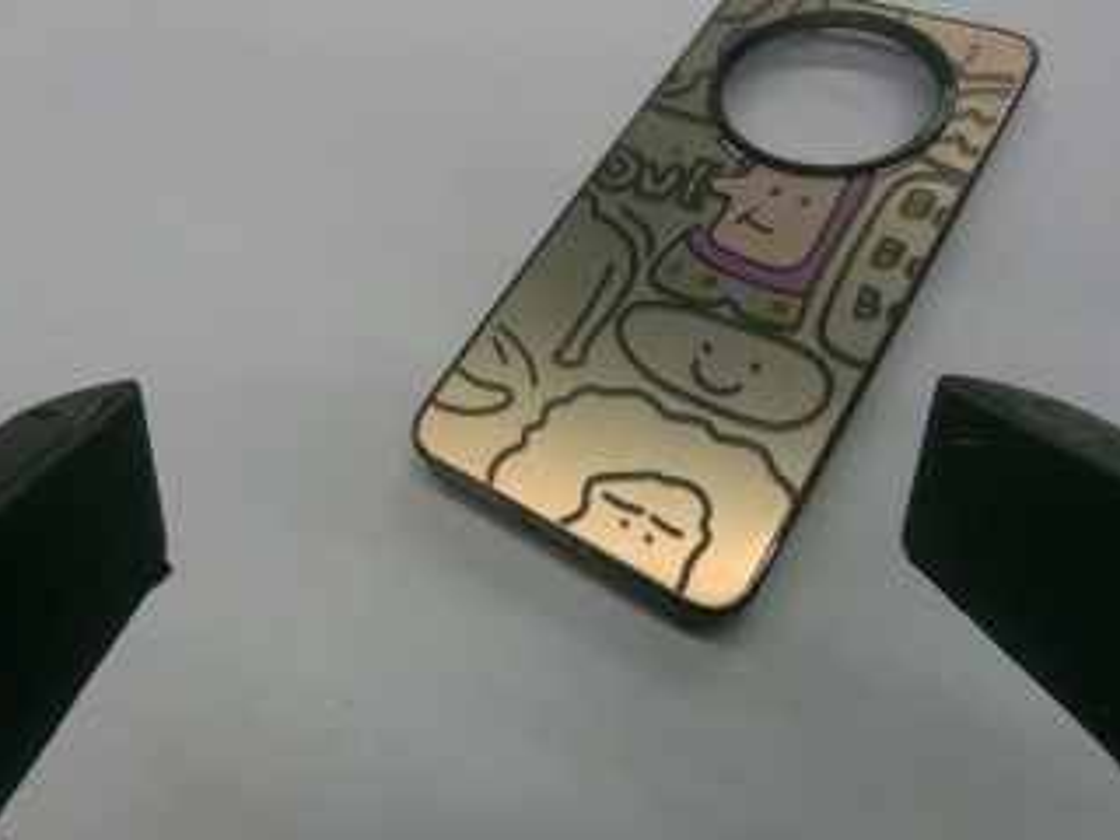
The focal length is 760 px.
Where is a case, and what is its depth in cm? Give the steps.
Pixel: (726, 316)
Edges: (594, 172), (884, 348)
Size in the image = sqrt((884 - 594)^2 + (348 - 172)^2) = 339 px
Actual size: about 7.9 cm
Depth = focal length * actual size / size in the image = 760 * 7.9 / 339 = 17.7 cm
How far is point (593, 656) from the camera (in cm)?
14.5
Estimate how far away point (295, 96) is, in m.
0.242
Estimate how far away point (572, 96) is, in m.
0.216
